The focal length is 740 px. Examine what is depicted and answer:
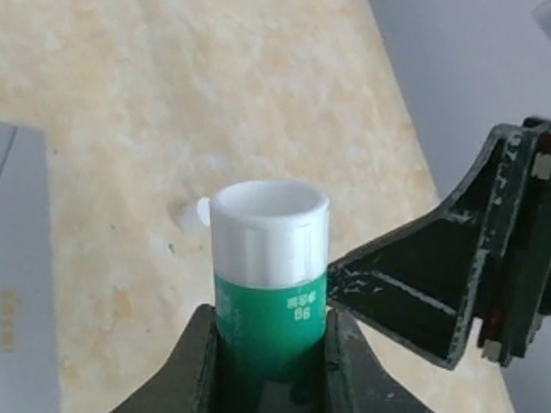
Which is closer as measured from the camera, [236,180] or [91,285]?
[91,285]

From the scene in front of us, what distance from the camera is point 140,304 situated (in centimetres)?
43.7

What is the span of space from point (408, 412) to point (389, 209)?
23.49 inches

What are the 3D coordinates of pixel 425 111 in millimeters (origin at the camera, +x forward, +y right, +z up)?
(829, 168, 105)

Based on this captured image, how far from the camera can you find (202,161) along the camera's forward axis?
0.515 meters

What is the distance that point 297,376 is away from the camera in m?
0.126

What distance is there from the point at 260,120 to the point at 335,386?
0.482m

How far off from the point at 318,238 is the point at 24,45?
1.196ft

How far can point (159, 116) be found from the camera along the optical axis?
1.636 ft

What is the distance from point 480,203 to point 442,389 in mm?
403

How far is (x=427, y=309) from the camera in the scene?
0.311 m

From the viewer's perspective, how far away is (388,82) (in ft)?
2.496

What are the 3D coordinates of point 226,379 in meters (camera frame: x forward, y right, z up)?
(0.129, -0.009, -0.031)

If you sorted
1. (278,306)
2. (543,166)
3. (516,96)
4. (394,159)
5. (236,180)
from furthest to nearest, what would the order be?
(516,96) > (394,159) > (236,180) > (543,166) > (278,306)

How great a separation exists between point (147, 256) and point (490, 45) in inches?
19.15

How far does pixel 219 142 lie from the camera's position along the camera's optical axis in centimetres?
53.4

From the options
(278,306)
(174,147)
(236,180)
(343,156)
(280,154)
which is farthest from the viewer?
(343,156)

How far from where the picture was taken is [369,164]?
0.681 m

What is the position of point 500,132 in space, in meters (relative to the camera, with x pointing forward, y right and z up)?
(0.280, 0.085, 0.028)

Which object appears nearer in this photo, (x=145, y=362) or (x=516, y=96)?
(x=145, y=362)

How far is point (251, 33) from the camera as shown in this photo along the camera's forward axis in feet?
1.998

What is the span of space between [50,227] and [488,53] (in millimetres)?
537

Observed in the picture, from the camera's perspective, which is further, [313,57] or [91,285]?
[313,57]
